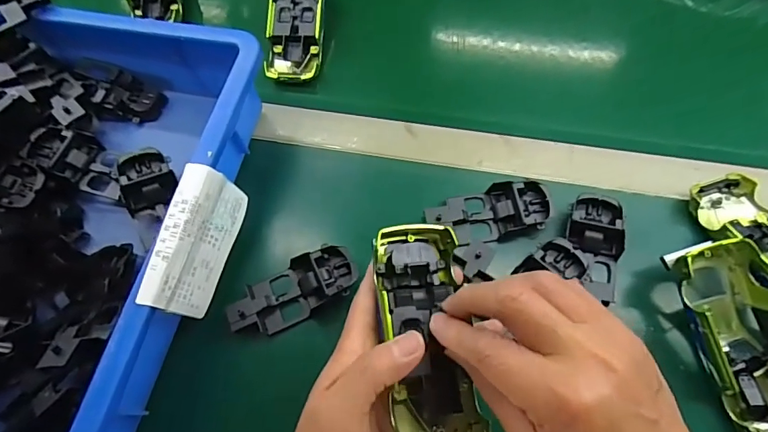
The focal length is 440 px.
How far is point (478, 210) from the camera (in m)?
0.351
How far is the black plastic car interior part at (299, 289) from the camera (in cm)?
34.2
